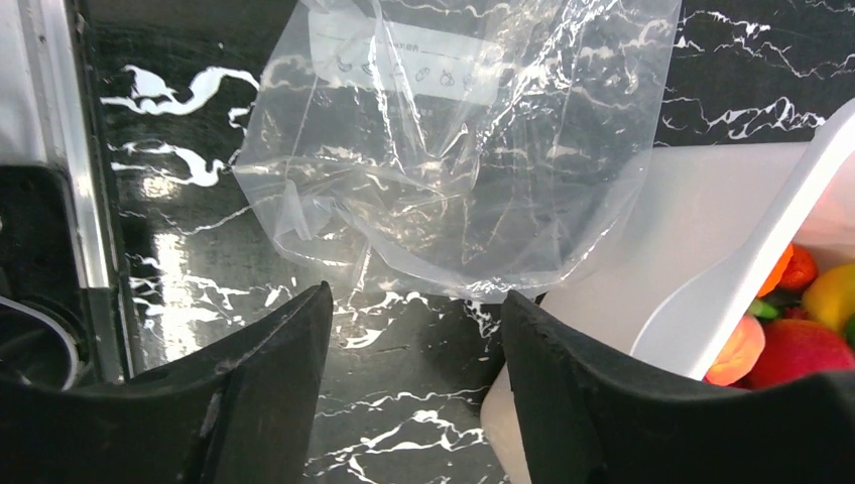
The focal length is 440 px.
the metal rail at (51,151) forward offset from fingertips along the approach axis = 0.10 metres
sensor-to-zip-top bag at (454,182) distance = 0.30 metres
the metal rail at (51,151) offset left or right of the gripper = left by 0.19 metres
